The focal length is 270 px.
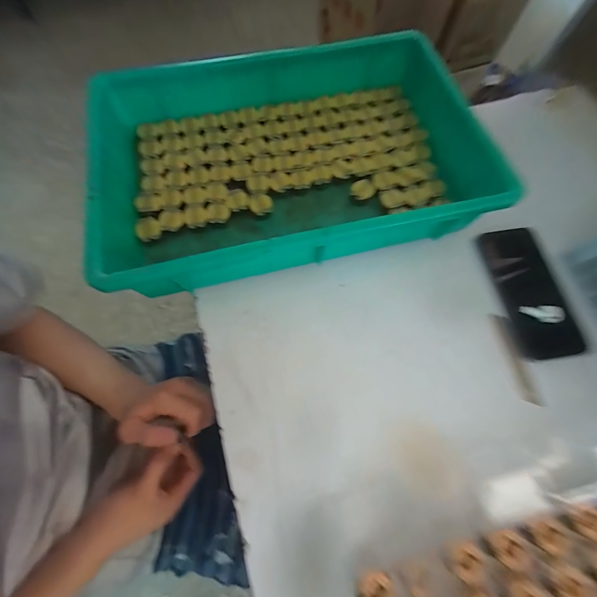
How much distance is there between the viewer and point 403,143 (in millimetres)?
356

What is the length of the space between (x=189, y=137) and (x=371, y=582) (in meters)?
0.509

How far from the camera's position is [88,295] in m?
1.112

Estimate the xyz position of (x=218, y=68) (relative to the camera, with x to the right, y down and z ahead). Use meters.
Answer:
(-0.099, -0.285, 0.329)

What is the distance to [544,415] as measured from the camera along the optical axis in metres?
0.266

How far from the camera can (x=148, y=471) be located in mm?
291

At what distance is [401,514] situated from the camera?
232 mm

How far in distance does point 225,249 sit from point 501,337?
0.314 m

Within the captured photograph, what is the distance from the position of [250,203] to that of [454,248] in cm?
25.2

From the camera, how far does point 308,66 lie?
1.163ft

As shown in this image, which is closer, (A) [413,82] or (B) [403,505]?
(B) [403,505]

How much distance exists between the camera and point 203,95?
348mm

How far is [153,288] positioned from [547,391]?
0.411 metres

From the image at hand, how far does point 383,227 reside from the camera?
0.836 feet

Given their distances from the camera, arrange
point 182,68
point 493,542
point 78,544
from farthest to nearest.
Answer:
1. point 182,68
2. point 78,544
3. point 493,542

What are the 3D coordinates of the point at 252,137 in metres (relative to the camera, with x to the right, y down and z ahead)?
(-0.062, -0.220, 0.362)

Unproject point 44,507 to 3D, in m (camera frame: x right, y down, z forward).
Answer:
(-0.252, 0.208, 0.264)

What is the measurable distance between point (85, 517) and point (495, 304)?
1.693 feet

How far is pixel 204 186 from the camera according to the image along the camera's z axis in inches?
13.21

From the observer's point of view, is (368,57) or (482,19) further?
(482,19)

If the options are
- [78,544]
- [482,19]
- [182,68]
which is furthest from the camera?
[482,19]

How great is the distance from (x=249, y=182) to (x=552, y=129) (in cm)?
49.1
